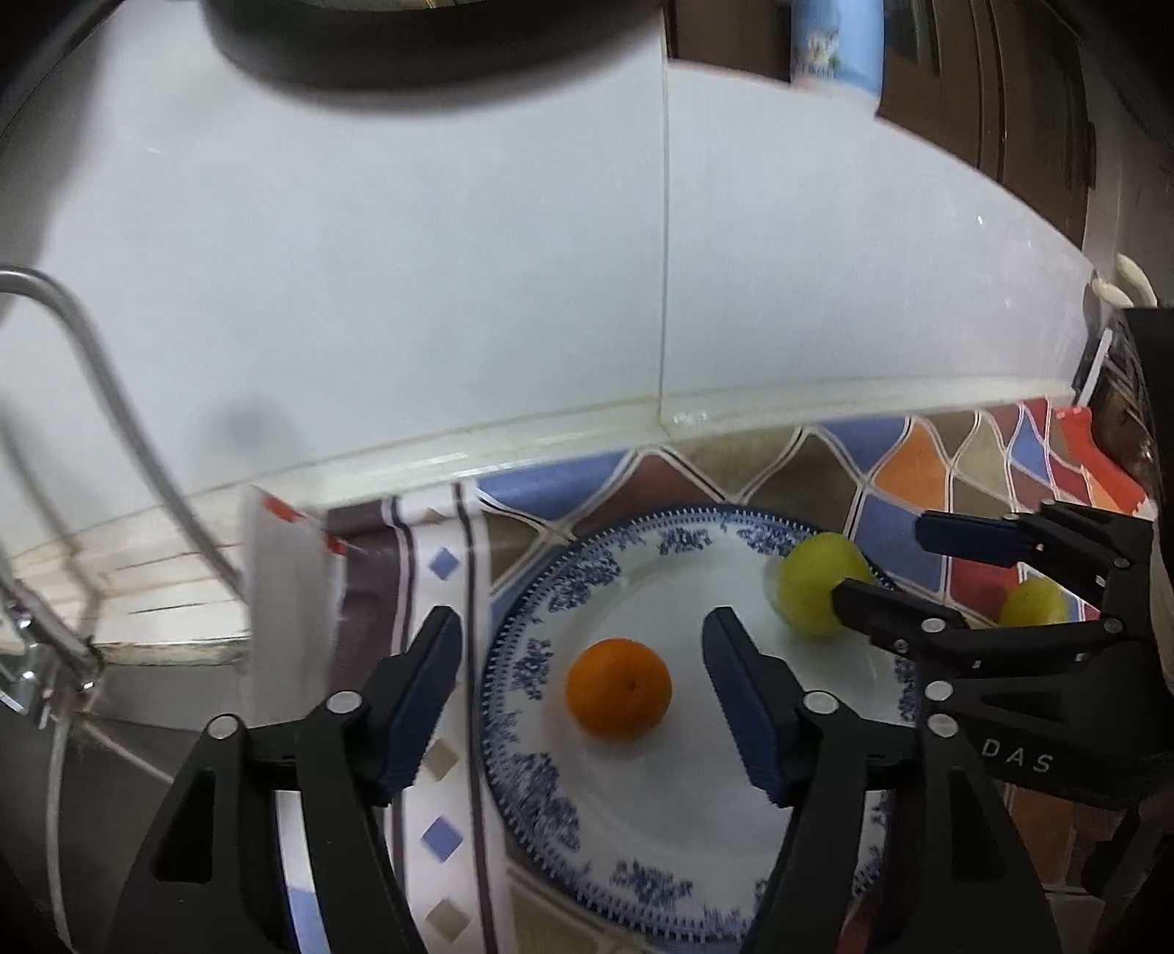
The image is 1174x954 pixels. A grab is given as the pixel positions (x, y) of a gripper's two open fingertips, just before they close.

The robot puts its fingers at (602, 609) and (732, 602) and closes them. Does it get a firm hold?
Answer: No

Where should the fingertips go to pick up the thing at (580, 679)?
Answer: [[544, 701], [693, 700]]

